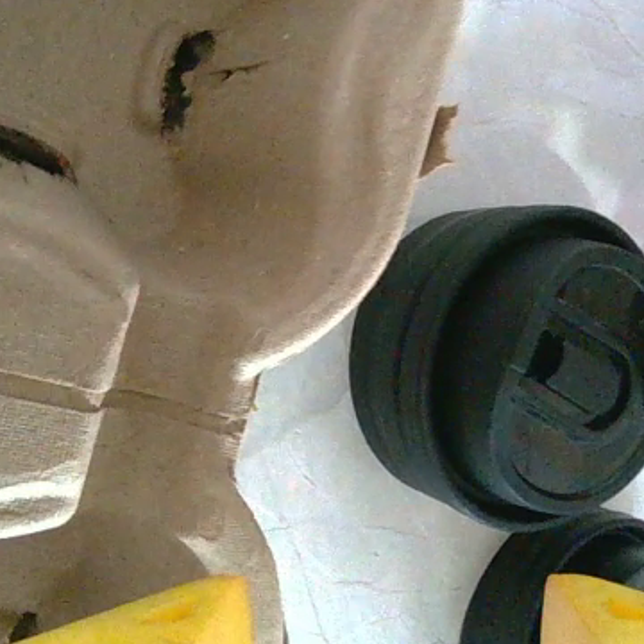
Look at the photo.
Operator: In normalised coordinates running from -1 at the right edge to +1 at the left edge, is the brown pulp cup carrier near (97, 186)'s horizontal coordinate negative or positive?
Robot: positive
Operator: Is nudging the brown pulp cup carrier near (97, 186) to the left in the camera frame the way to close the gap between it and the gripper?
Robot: no
